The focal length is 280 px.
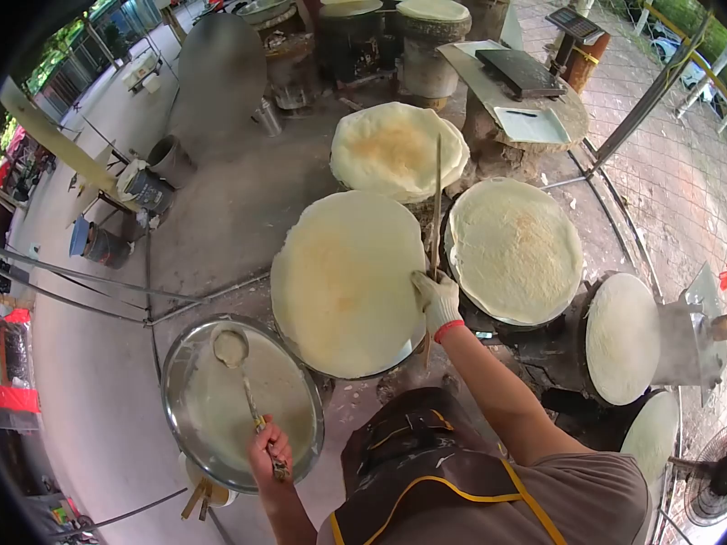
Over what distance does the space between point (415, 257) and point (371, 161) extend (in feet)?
1.248

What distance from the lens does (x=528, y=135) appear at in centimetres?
82.0

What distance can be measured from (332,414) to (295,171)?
5.091ft

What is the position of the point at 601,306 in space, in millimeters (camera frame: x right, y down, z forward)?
(660, 93, 562)

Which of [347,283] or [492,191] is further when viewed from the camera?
[492,191]

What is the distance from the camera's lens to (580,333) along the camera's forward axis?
57.4cm

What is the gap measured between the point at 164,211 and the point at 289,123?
1.279 m

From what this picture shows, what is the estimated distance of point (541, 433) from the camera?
26.1cm

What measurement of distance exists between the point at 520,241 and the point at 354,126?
1.970 feet

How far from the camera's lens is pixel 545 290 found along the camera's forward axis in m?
0.584

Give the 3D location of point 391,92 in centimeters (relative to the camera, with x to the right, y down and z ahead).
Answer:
(20.6, -149.9, 196.7)

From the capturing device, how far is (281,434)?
0.362m

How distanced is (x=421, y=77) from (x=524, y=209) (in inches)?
53.23

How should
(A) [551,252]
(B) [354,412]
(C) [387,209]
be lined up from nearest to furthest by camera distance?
(C) [387,209] → (A) [551,252] → (B) [354,412]

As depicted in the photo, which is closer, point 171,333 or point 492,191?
point 492,191

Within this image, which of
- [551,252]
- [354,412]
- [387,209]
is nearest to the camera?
[387,209]

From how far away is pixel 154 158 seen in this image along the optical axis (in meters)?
1.565

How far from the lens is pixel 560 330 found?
0.721 metres

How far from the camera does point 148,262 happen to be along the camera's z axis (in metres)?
1.789

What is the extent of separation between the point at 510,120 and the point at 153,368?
2492 millimetres

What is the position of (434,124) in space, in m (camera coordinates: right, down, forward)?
(0.211, -0.460, 0.756)

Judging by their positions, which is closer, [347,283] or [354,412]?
[347,283]

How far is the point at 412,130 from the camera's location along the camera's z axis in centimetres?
76.1
